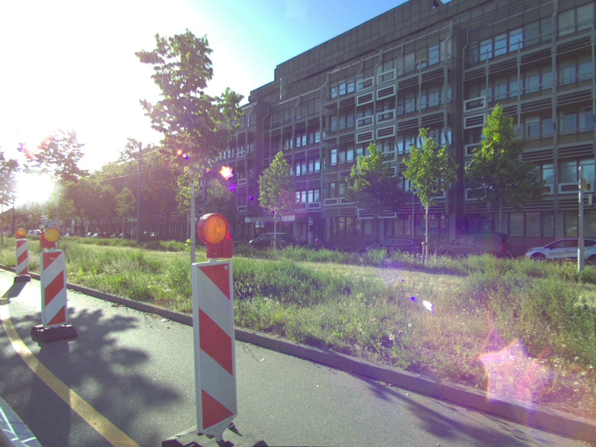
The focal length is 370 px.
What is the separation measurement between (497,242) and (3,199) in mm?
29267

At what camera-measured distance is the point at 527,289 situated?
6.08 meters

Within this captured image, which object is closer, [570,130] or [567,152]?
[567,152]

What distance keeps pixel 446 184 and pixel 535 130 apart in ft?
88.9

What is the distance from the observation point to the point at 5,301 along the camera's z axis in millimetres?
7885

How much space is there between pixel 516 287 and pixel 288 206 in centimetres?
1754

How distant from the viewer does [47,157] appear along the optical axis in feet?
47.2

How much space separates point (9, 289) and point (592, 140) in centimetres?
3583

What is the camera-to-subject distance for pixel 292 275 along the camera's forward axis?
8905 mm

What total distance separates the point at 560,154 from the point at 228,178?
141ft

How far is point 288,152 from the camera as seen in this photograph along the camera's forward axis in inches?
2125

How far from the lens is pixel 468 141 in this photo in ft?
118

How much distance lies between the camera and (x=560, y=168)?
1202 inches

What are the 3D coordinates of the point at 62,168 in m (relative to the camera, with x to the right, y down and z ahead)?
(-9.50, -2.14, 14.87)

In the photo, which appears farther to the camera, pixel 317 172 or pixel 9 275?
pixel 317 172

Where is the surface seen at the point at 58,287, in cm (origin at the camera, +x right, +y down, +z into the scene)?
(-634, 164, 977)

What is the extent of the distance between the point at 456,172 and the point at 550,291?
37.6ft

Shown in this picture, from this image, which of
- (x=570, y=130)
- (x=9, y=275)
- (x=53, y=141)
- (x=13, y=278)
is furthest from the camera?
(x=570, y=130)

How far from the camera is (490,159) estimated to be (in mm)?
24375

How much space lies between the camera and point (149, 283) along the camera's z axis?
9.71 m

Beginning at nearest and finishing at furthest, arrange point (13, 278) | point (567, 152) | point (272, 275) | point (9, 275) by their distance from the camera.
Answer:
1. point (272, 275)
2. point (13, 278)
3. point (9, 275)
4. point (567, 152)

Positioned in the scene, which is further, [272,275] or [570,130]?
[570,130]

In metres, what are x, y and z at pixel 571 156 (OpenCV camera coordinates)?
(21.84, -5.21, 29.98)
